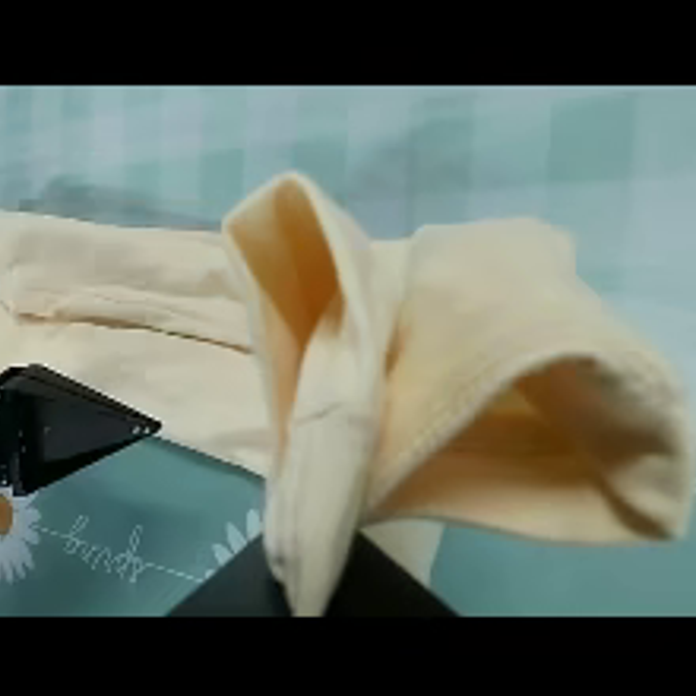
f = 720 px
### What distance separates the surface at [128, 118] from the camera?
52.1 cm

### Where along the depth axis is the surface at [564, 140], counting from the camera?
35.3 cm

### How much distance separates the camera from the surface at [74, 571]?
55.3 cm

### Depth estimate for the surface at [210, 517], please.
47.6 cm

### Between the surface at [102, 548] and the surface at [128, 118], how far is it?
31.9 cm

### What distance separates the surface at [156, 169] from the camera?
50.6 cm

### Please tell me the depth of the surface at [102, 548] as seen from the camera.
53.5 cm

